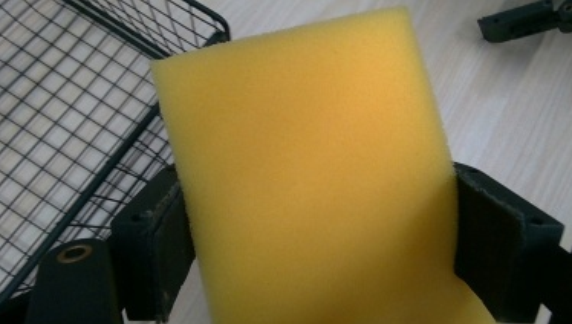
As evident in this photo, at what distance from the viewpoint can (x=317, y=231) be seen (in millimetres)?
77

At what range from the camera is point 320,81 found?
0.078 meters

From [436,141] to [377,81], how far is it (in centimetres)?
2.2

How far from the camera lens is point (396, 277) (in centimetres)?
8.1

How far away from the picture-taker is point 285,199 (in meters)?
0.077

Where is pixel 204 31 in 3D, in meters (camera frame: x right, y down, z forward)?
(-0.055, -0.089, 0.223)

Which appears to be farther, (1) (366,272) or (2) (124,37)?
(2) (124,37)

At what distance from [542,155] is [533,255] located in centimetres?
19.9

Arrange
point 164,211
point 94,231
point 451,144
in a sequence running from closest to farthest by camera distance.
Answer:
point 164,211
point 94,231
point 451,144

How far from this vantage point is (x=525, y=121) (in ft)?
0.736

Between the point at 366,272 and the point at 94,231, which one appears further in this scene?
the point at 94,231

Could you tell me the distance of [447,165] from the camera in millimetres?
85

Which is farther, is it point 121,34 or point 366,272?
point 121,34

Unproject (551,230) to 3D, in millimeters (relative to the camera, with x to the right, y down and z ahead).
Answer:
(51, 13, 63)

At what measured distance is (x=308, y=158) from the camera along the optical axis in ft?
0.254

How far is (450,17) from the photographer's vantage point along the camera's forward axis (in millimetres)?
240

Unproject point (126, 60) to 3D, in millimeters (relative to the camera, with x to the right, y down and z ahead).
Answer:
(-104, -66, 214)

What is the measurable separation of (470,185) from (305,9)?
0.630ft

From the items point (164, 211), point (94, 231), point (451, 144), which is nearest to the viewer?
point (164, 211)

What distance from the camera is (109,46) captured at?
21.6 cm

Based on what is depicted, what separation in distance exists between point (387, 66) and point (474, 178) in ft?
0.118

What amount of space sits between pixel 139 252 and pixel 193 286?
0.133m

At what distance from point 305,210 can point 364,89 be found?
0.105 feet
